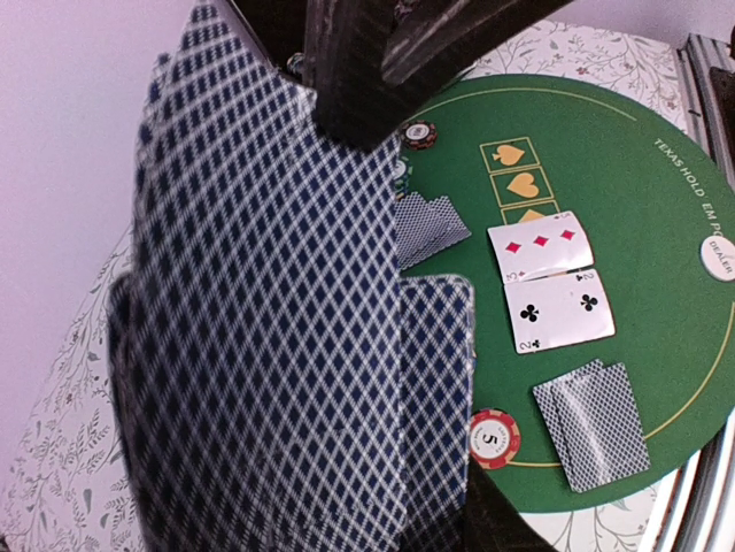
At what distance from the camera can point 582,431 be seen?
9.40 inches

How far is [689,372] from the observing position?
9.00 inches

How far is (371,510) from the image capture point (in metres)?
0.067

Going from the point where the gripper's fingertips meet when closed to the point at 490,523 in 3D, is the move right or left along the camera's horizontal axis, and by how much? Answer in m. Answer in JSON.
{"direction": "right", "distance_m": 0.023}

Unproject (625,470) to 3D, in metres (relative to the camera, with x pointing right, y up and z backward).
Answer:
(0.187, -0.144, -0.213)

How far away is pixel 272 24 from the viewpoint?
1.696 ft

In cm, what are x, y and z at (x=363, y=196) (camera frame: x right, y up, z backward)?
(0.0, 1.5, -7.7)

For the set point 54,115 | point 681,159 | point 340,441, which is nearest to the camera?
point 340,441

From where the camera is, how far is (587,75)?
414mm

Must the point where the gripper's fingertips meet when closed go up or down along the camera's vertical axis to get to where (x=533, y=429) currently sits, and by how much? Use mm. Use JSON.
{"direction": "down", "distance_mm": 65}

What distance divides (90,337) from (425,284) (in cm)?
53.4

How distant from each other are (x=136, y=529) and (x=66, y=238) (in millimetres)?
386

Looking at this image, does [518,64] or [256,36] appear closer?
[518,64]

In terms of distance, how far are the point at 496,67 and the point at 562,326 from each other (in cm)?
36.8

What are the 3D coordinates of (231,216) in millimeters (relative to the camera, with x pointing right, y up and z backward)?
(-19, 8, -54)

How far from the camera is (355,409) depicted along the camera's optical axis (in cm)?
6.7

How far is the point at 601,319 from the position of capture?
27.4 cm

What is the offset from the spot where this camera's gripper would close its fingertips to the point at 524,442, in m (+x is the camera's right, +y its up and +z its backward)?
(0.116, -0.073, -0.158)

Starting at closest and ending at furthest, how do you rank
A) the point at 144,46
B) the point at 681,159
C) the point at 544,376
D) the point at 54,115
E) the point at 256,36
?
the point at 544,376 → the point at 681,159 → the point at 54,115 → the point at 144,46 → the point at 256,36

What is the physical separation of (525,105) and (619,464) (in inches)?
15.25

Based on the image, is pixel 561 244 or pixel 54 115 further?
pixel 54 115

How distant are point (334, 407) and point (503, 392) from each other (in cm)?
24.7

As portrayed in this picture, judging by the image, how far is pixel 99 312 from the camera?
45.6cm

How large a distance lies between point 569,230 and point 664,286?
10.2 centimetres

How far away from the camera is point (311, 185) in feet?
0.221

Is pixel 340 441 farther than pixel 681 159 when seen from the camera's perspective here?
No

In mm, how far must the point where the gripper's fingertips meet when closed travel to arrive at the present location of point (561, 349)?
239
